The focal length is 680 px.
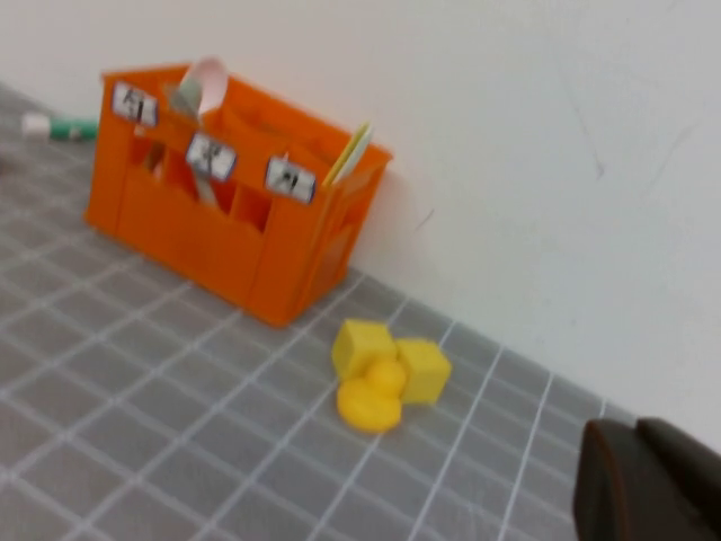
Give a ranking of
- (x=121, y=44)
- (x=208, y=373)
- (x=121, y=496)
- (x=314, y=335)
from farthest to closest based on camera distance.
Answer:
1. (x=121, y=44)
2. (x=314, y=335)
3. (x=208, y=373)
4. (x=121, y=496)

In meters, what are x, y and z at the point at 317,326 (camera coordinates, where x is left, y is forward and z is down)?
(0.034, 0.570, 0.034)

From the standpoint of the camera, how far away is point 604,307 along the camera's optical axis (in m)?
0.597

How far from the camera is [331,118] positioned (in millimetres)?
631

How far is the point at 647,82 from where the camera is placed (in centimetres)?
52.4

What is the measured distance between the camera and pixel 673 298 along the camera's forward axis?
57.3 centimetres

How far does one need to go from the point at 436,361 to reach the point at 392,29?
0.283 metres

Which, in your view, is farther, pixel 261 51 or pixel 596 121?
pixel 261 51

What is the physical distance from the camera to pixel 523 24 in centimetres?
54.2

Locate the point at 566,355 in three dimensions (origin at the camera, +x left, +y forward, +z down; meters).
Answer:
(-0.190, 0.627, 0.064)

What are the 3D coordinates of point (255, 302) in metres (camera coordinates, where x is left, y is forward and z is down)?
(0.082, 0.540, 0.014)

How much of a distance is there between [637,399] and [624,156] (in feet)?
0.720

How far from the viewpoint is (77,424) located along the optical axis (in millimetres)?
402

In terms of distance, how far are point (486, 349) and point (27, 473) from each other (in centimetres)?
39.6

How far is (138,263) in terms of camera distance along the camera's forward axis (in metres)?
0.558

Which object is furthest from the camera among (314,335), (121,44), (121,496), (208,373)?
(121,44)

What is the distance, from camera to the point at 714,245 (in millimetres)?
546

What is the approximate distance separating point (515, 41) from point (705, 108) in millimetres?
152

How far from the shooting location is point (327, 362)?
53.1 cm

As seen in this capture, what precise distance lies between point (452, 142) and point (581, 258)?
15.0cm

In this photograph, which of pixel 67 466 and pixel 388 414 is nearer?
pixel 67 466

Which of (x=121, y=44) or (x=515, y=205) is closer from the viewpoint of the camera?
(x=515, y=205)

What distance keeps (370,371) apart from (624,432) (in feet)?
1.243
